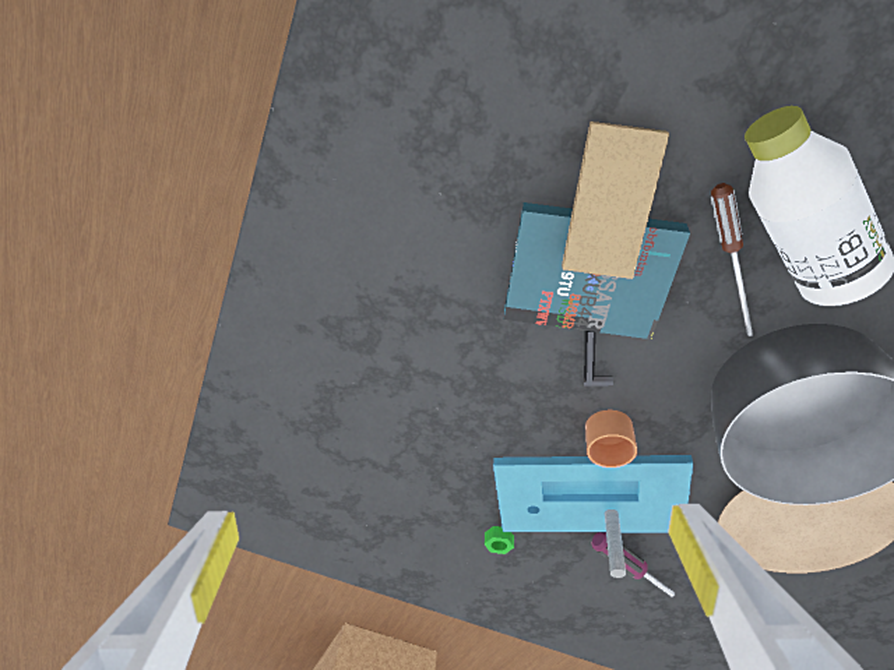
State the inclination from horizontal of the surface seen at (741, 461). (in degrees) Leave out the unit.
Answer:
86
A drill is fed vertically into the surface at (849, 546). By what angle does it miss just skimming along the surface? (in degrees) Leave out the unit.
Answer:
66
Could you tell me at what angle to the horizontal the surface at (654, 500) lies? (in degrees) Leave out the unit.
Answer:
0
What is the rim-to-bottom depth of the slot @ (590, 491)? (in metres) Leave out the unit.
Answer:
0.009
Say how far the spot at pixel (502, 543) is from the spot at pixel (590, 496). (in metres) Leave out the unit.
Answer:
0.114
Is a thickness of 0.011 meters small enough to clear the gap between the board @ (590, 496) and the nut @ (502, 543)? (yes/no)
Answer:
No.
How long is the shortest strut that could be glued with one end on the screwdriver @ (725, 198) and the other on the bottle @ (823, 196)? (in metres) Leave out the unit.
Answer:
0.010
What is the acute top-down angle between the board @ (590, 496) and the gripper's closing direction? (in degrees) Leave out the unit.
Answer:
7
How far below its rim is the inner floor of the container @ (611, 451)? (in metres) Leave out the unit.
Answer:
0.024
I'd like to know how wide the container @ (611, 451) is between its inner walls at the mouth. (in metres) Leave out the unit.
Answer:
0.036
